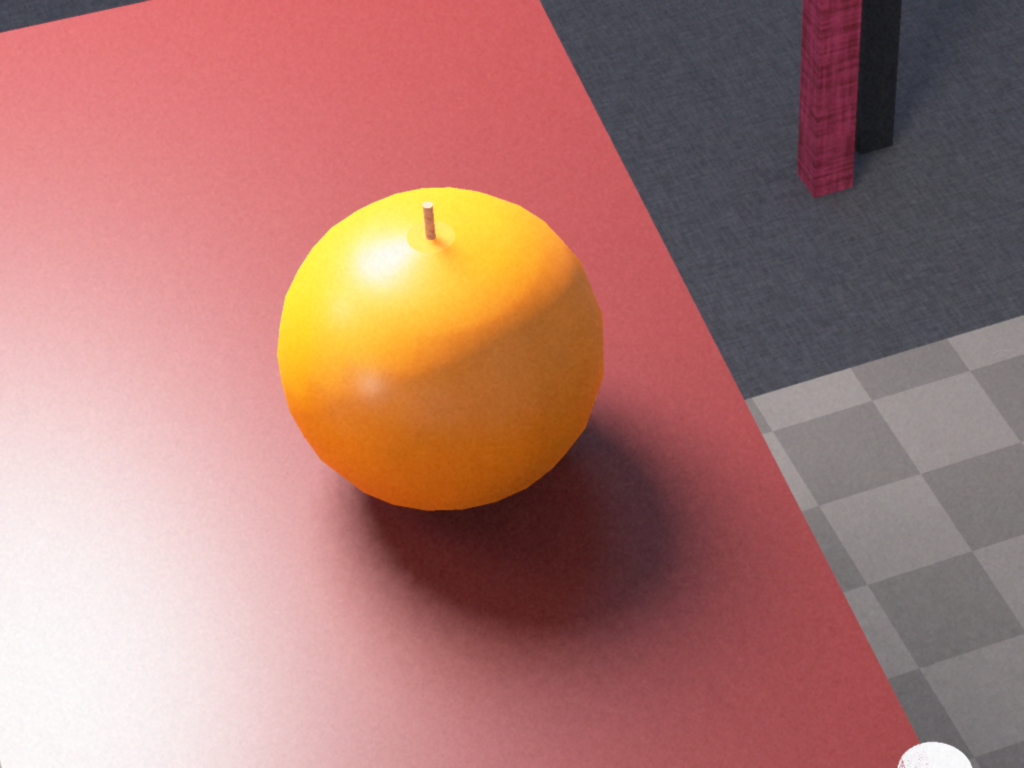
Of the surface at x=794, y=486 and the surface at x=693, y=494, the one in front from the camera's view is the surface at x=693, y=494.
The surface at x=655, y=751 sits 62.5 centimeters from the camera.
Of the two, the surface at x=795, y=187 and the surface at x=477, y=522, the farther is the surface at x=795, y=187.
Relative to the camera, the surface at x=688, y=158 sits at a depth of 226.4 centimeters.
